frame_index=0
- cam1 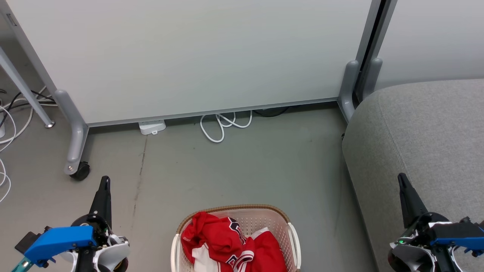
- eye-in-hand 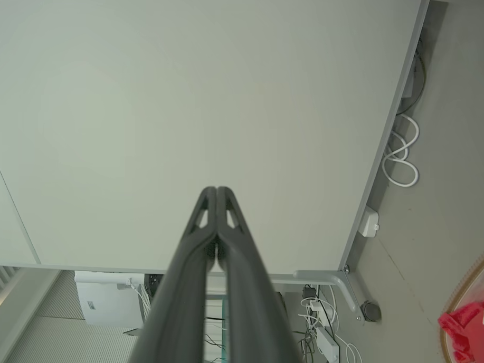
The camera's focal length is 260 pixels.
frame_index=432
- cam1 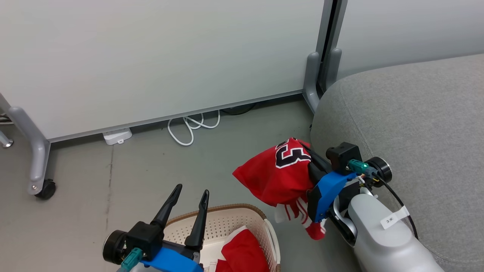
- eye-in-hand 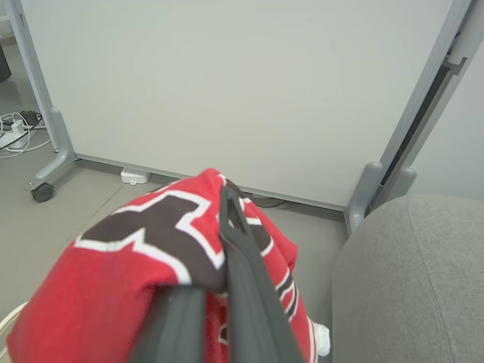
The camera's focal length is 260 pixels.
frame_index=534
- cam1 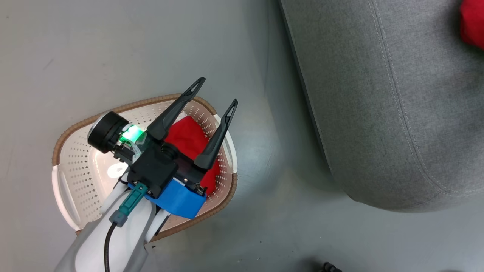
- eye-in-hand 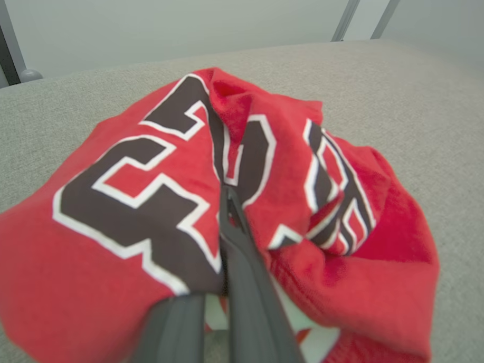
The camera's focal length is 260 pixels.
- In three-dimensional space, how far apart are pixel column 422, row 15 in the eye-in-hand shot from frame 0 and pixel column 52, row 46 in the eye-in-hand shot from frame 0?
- 87.8 cm
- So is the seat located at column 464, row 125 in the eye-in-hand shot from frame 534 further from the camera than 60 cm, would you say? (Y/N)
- N
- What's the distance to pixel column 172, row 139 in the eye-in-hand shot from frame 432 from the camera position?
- 75.4 cm
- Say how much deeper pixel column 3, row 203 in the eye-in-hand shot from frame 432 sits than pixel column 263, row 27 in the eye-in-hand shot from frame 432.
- 20.6 cm
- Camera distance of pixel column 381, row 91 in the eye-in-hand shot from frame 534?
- 34.5 cm
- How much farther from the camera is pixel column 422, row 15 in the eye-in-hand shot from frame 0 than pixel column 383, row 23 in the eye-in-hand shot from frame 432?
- 10.3 cm
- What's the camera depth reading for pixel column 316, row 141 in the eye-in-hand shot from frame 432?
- 67.4 cm
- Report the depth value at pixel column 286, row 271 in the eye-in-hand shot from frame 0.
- 102.7 cm
